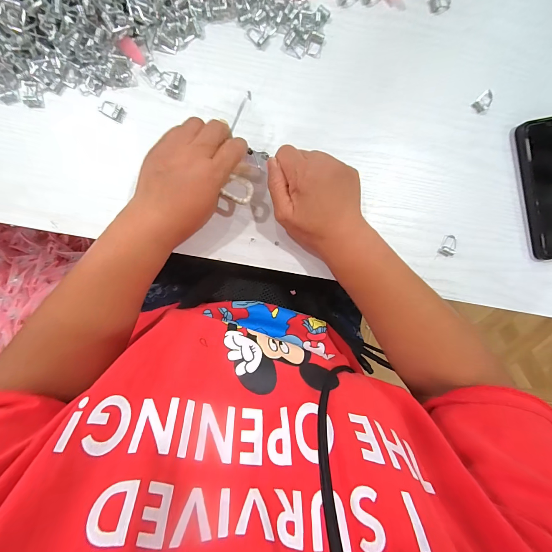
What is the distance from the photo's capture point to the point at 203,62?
1.000ft

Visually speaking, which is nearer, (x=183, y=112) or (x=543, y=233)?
(x=183, y=112)

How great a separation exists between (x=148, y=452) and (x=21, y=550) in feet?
0.198

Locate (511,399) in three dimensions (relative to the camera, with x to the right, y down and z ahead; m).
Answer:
(0.189, 0.099, 0.242)

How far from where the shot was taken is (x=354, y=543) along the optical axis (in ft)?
0.513

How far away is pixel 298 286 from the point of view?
393 mm

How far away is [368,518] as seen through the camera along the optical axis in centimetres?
15.8

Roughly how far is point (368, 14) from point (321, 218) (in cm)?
24.5

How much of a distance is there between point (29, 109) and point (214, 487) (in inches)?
14.82

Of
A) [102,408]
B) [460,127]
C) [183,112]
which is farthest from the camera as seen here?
[460,127]

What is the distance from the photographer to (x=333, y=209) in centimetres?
27.4

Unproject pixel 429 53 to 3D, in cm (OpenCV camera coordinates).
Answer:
(17.2, -25.2, 33.1)

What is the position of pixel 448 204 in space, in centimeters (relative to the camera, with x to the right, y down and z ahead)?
(19.9, -8.4, 34.4)

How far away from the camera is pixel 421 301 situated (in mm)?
277

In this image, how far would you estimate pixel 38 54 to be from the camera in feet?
0.904

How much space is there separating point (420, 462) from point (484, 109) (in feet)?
1.226

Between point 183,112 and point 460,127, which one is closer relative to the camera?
point 183,112

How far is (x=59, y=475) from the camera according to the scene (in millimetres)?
154

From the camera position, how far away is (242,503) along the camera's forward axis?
16.8 centimetres

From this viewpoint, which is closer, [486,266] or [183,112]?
[183,112]

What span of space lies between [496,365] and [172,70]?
1.393ft

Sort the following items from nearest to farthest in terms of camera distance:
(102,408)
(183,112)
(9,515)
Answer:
(9,515)
(102,408)
(183,112)

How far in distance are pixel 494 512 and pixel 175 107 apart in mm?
408
